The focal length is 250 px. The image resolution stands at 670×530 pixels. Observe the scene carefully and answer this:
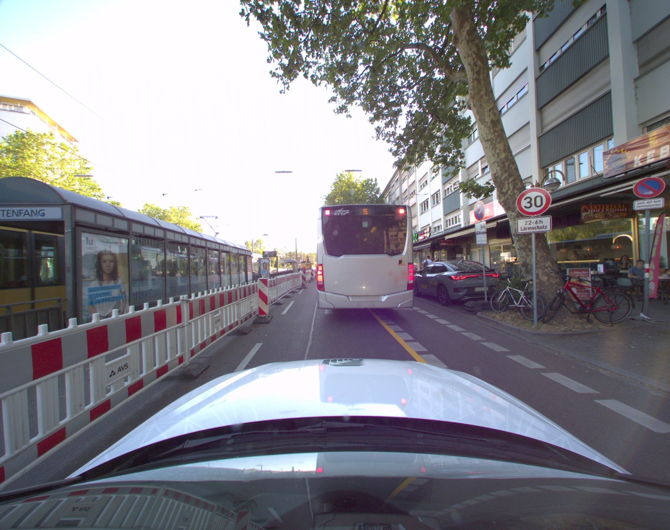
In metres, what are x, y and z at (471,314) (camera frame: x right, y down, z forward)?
(3.84, 1.47, 7.31)

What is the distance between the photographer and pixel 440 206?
24.2m

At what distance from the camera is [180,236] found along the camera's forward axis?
8.16 meters

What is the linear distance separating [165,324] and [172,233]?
557 cm

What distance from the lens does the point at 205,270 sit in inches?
397

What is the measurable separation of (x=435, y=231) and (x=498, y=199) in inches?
824

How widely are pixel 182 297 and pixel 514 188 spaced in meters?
7.08

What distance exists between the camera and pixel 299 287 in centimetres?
1654

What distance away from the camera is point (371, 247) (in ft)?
20.9

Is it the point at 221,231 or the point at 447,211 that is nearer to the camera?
the point at 447,211

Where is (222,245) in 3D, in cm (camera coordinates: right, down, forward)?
(-549, -85, 1179)

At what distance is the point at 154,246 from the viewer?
9.38 meters

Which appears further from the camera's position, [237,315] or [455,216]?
[455,216]

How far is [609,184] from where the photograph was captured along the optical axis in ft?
24.6

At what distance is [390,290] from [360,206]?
2.24 m

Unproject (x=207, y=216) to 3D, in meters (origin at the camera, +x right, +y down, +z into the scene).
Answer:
(-9.75, -3.43, 18.48)

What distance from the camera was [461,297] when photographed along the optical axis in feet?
27.2

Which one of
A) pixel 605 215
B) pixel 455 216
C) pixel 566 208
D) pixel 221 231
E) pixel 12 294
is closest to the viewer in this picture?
pixel 12 294

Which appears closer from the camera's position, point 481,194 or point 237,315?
point 237,315

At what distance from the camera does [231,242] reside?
14.4 metres

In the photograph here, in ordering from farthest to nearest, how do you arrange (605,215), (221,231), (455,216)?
1. (221,231)
2. (455,216)
3. (605,215)

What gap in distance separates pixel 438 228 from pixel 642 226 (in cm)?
1792

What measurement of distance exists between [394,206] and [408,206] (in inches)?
15.4
